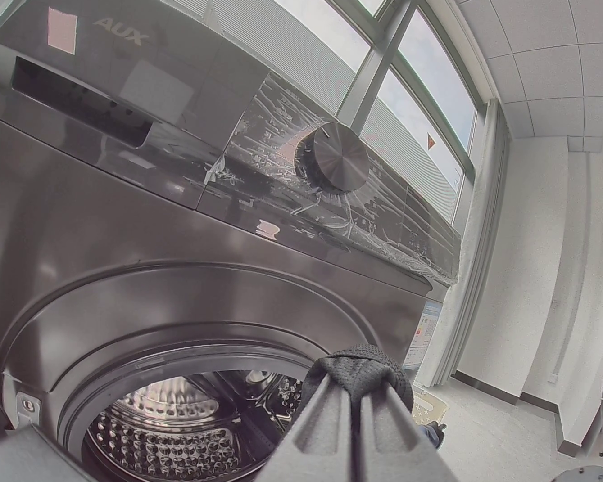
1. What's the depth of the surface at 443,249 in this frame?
Approximately 1.0 ft
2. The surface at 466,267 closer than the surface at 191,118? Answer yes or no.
No
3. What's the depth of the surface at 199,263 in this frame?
Approximately 0.5 ft
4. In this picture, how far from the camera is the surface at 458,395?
Approximately 4.7 ft
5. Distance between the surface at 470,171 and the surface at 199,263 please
Approximately 7.8 ft
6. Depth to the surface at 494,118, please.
Approximately 5.4 ft
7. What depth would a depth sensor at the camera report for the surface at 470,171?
Approximately 5.8 ft
